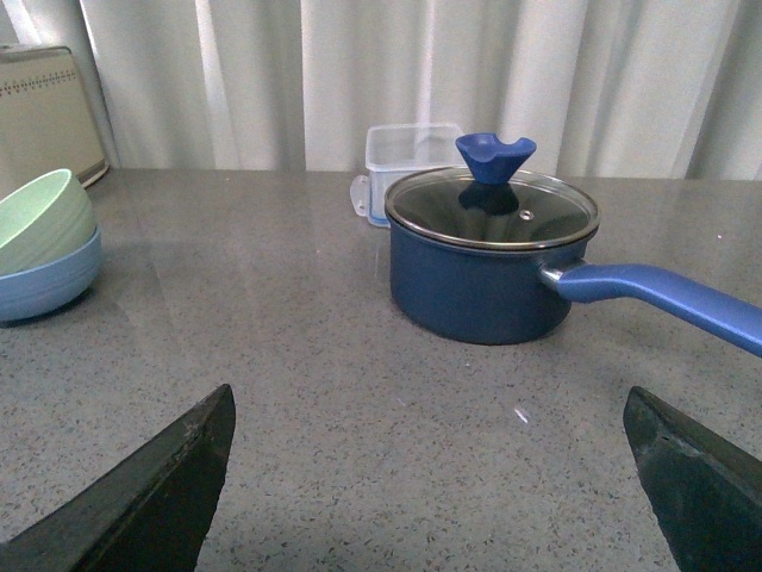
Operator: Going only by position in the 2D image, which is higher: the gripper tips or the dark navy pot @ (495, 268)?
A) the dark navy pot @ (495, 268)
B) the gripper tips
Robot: A) the dark navy pot @ (495, 268)
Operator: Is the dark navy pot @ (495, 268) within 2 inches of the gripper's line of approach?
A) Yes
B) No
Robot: B) No
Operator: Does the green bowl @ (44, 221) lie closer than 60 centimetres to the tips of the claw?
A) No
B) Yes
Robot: B) Yes
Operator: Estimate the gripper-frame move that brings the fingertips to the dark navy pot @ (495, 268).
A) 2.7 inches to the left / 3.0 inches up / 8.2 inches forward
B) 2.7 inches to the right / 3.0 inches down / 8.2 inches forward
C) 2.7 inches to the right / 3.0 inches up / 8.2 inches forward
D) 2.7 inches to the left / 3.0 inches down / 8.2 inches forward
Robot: B) 2.7 inches to the right / 3.0 inches down / 8.2 inches forward
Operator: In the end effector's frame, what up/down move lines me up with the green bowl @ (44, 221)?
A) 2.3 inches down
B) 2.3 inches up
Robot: A) 2.3 inches down
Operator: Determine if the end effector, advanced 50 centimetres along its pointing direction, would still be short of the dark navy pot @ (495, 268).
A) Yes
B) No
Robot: B) No
